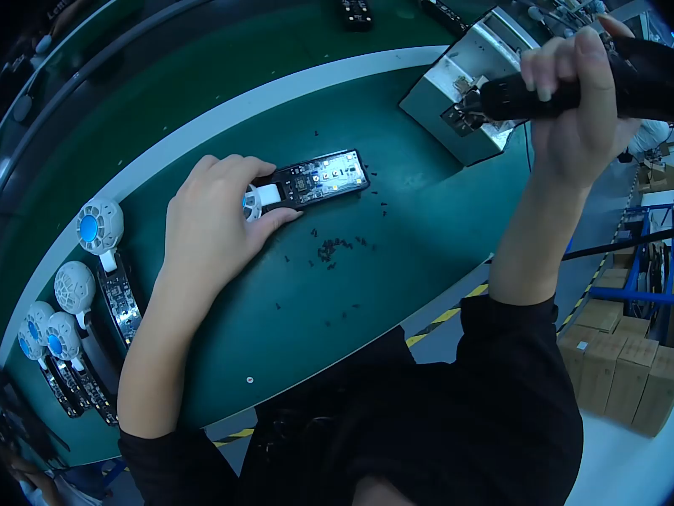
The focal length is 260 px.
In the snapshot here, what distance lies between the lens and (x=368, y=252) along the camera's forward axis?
0.945 feet

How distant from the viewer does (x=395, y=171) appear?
292 millimetres

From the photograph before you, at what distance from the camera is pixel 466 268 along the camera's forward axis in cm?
31.0

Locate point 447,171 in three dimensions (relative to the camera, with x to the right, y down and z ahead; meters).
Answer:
(0.143, -0.107, 0.305)

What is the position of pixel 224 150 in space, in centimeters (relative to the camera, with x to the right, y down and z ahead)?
(-13.1, -11.9, 26.4)

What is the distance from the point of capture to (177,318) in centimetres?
16.1

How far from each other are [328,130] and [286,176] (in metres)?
0.083

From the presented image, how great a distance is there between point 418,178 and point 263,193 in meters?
0.184

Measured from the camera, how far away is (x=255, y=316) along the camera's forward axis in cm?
26.7

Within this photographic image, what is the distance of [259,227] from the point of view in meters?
0.211

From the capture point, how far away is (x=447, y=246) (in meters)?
0.303

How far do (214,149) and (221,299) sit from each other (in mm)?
171

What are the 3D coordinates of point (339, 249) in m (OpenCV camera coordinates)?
(0.003, -0.003, 0.282)

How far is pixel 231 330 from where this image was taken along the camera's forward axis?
0.851 feet

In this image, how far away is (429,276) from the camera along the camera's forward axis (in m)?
0.299
